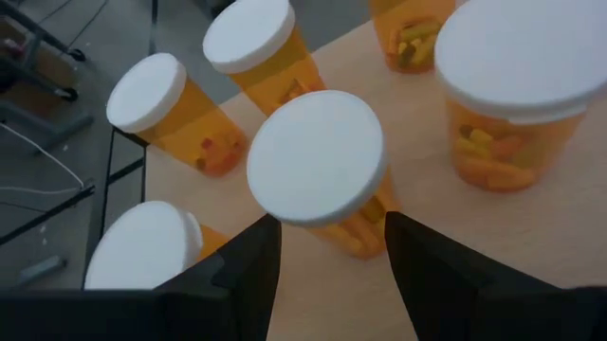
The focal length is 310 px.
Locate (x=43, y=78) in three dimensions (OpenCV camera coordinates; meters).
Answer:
(-2.334, -0.847, 2.699)

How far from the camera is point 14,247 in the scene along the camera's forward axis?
2052mm

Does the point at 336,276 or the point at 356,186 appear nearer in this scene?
the point at 356,186

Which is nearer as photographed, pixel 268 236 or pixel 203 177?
pixel 268 236

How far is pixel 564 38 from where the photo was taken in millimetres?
76

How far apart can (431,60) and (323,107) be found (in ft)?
0.322

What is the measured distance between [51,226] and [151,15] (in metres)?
2.021

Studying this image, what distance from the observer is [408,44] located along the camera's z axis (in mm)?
156

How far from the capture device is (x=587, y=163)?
0.116 meters

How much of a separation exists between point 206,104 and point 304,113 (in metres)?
0.091

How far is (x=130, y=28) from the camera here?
2.891 meters

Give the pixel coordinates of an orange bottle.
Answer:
(317, 166)

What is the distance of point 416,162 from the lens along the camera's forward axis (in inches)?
5.74

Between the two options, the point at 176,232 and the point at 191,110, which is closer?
the point at 176,232

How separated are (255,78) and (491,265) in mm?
115

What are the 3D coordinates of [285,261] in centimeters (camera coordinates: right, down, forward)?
(-1.0, 4.4, 15.2)

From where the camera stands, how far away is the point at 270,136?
0.098m

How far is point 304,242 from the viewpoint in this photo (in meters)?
0.152
